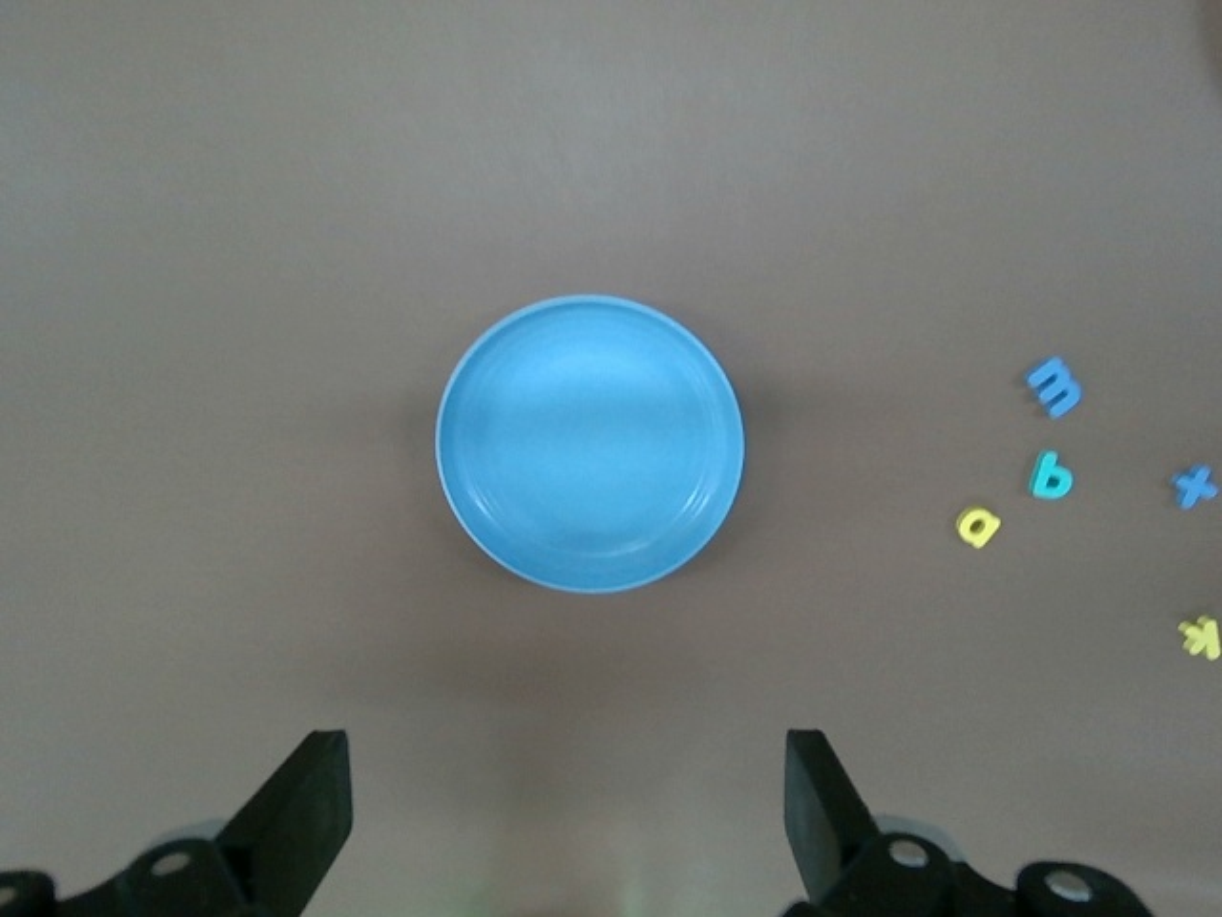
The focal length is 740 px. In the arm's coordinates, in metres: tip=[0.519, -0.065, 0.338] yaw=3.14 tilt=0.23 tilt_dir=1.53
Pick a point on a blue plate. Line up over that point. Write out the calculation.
Blue plate: at (592, 421)
Where the gripper would land: (605, 401)
Gap right in the image ~ -0.009 m
Gap up in the image ~ -0.014 m
Image right, in the arm's axes = (cos(yaw), sin(yaw)) = (cos(3.14), sin(3.14)) = (-1.000, 0.002)
Image up, in the arm's axes = (-sin(yaw), cos(yaw)) = (-0.002, -1.000)
Move = gap right * image right + gap up * image up = -0.009 * (-1.000, 0.002) + (-0.014) * (-0.002, -1.000) = (0.009, 0.014) m
New position = tip + move = (0.519, -0.065) + (0.009, 0.014) = (0.528, -0.051) m
Length of the move = sqrt(0.009**2 + 0.014**2) = 0.017 m
Lined up before moving (within 0.02 m)? 0.017 < 0.02, so yes
